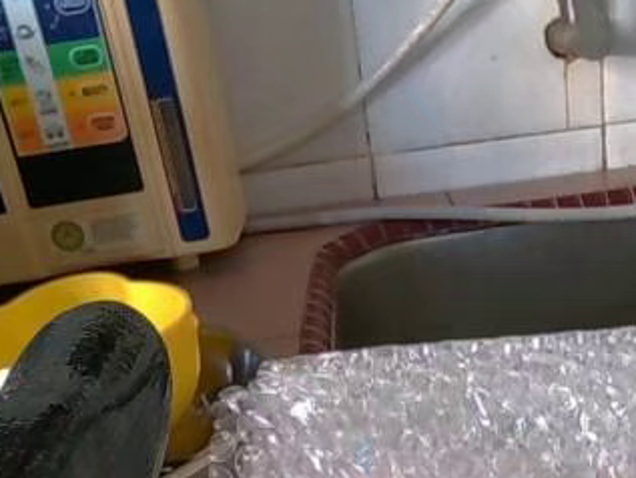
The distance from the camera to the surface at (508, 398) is 250 millimetres.
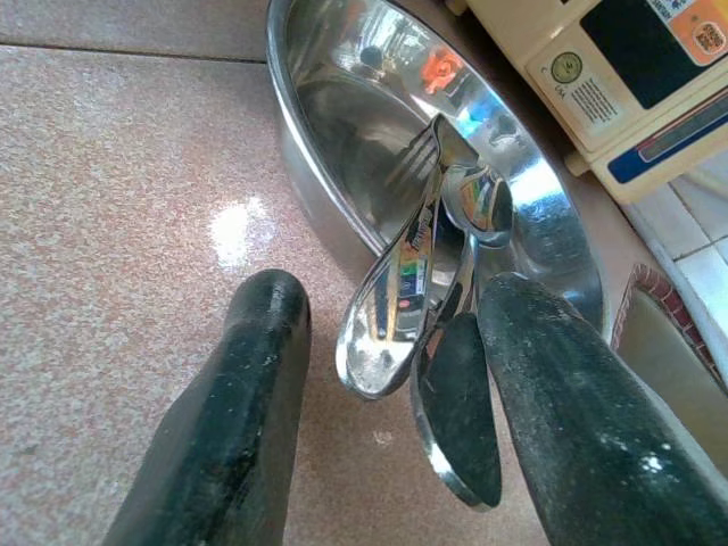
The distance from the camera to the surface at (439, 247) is 125 millimetres.
